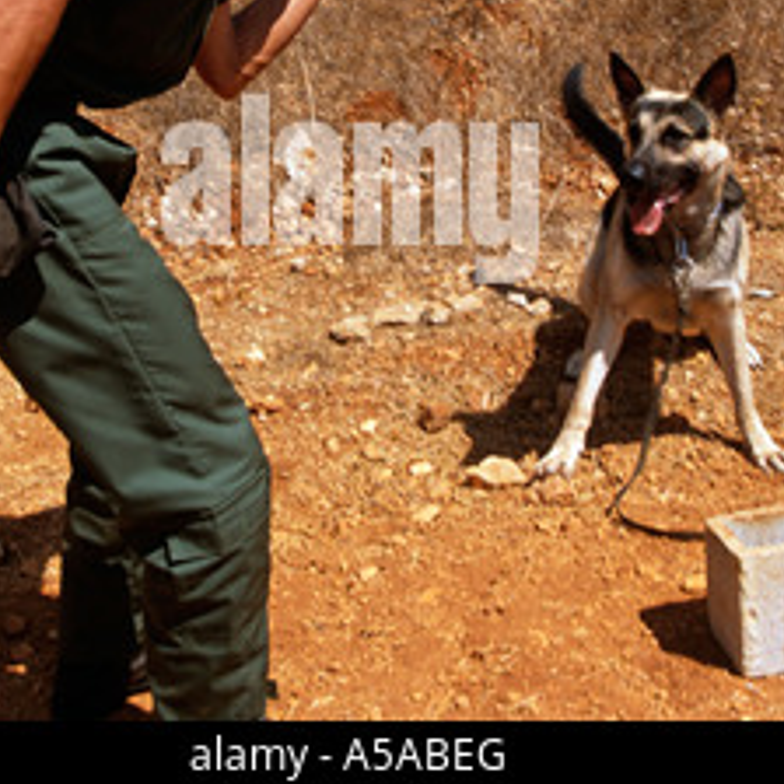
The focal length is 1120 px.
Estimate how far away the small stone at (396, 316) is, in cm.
462.9
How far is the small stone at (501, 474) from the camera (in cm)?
353.8
